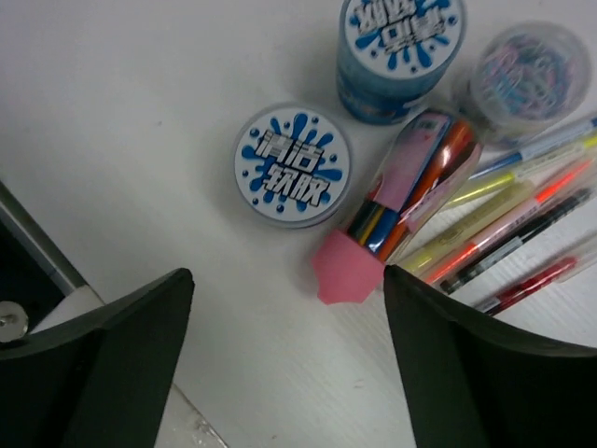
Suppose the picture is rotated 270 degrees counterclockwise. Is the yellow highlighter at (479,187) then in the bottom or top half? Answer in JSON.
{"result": "bottom"}
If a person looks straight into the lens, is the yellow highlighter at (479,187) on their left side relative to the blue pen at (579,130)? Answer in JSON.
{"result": "no"}
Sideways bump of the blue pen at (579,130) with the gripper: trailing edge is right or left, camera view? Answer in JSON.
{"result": "left"}
